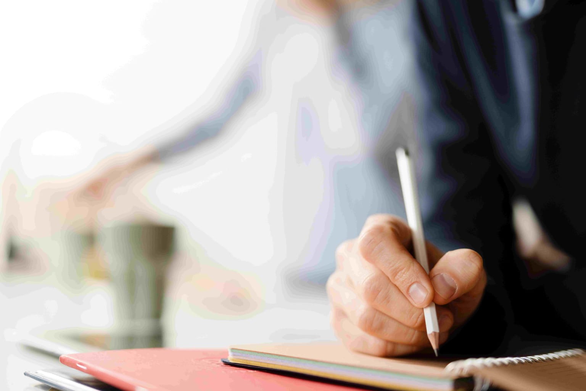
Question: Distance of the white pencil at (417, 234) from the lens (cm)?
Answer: It's 48.5 centimeters away.

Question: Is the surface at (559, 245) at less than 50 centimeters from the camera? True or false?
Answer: false

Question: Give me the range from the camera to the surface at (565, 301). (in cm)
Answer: Maybe 66.9 centimeters.

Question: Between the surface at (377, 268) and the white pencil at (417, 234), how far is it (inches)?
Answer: Best guess: 1.7 inches.

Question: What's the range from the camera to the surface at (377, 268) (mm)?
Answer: About 486 millimeters from the camera.

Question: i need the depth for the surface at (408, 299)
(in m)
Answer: I'd estimate 0.465 meters.

